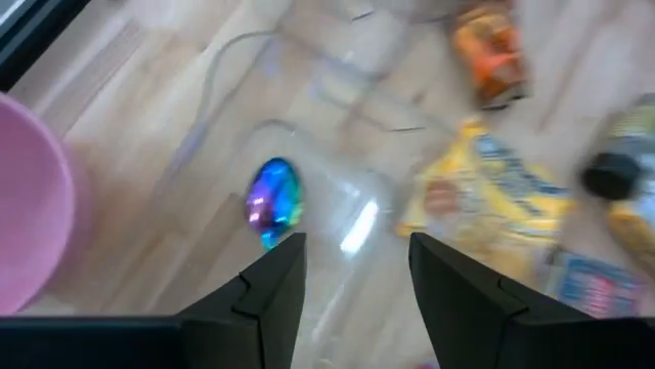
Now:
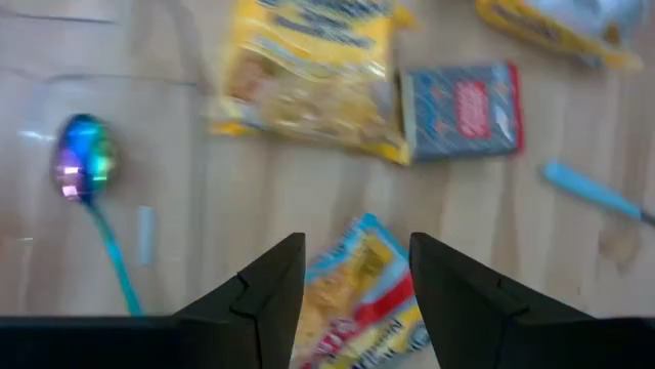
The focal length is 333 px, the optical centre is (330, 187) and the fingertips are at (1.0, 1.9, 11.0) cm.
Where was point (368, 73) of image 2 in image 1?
[534, 236]
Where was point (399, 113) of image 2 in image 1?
[545, 279]
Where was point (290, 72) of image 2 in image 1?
[475, 212]
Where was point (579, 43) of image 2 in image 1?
out of view
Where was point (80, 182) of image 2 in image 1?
[263, 210]
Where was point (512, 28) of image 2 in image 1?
[630, 240]
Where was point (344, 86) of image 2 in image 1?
[511, 239]
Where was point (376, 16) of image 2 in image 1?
[551, 197]
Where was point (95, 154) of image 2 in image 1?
[283, 195]
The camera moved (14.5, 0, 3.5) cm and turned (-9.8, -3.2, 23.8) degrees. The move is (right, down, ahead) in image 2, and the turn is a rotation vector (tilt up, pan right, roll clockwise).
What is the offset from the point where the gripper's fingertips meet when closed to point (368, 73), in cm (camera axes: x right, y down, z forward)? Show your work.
Match in image 1: (534, 236)
Lens distortion: small
Corrected for the turn = (534, 236) rotated by (9.8, 3.2, -23.8) degrees = (553, 87)
Shift in x = 553 - 368 = 185 px
Pixels from centre = 553 - 330 = 223 px
Depth = (focal length · move right - pixels from centre · move ahead) / shift = (333 · 14.5 - 223 · 3.5) / 185 = (4828.5 - 780.5) / 185 = 4048 / 185 = 21.9 cm
Right of the camera = (x - centre x) · depth / focal length = (368 - 330) · 21.9 / 333 = 2.5 cm
Down from the camera = (y - centre y) · depth / focal length = (73 - 187) · 21.9 / 333 = -7.5 cm
From the fingertips = (right, down, depth) - fingertips = (2.5, -7.5, 21.9) - (1.0, 1.9, 11.0) = (1.5, -9.4, 10.9) cm
Between the fingers? no
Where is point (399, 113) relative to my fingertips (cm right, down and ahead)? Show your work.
Match in image 1: (545, 279)
Lens distortion: small
Corrected for the turn = (545, 279) rotated by (9.8, 3.2, -23.8) degrees = (578, 124)
Shift in x = 578 - 399 = 179 px
Pixels from centre = 578 - 330 = 248 px
Depth = (focal length · move right - pixels from centre · move ahead) / shift = (333 · 14.5 - 248 · 3.5) / 179 = (4828.5 - 868) / 179 = 3960.5 / 179 = 22.1 cm
Right of the camera = (x - centre x) · depth / focal length = (399 - 330) · 22.1 / 333 = 4.6 cm
Down from the camera = (y - centre y) · depth / focal length = (113 - 187) · 22.1 / 333 = -4.9 cm
From the fingertips = (right, down, depth) - fingertips = (4.6, -4.9, 22.1) - (1.0, 1.9, 11.0) = (3.6, -6.8, 11.1) cm
Between the fingers? no
